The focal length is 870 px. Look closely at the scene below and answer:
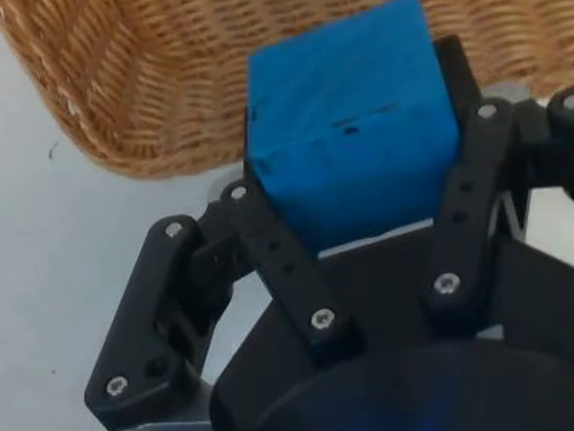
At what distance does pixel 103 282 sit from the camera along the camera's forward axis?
56.2 centimetres

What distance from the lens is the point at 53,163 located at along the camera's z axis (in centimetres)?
49.5

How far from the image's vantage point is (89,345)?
0.609 meters

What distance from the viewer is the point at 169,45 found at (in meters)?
0.421

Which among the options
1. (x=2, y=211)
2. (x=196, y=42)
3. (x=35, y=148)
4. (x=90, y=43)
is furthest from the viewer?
(x=2, y=211)

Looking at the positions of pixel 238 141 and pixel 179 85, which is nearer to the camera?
pixel 238 141

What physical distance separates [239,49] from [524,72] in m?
0.133

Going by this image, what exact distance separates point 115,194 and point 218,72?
124mm

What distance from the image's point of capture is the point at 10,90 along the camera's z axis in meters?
0.461

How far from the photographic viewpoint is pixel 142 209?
51.6cm

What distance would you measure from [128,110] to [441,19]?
0.493 feet

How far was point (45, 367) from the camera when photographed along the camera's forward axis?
629 mm

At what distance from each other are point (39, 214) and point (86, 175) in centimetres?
4.7

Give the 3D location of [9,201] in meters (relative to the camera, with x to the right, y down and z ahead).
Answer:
(-0.166, -0.009, 0.517)

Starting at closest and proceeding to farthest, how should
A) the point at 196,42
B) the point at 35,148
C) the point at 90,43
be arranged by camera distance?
the point at 90,43
the point at 196,42
the point at 35,148

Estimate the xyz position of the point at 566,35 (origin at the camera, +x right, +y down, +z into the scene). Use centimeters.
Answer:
(11.6, -7.5, 37.2)

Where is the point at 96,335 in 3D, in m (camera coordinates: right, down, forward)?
(-0.133, 0.084, 0.601)

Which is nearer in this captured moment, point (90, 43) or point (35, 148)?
point (90, 43)

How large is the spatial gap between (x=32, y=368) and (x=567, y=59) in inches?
17.28

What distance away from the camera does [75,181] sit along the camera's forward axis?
0.503 m

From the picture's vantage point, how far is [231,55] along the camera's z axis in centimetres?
41.9

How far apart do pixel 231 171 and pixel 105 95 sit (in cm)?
10.4
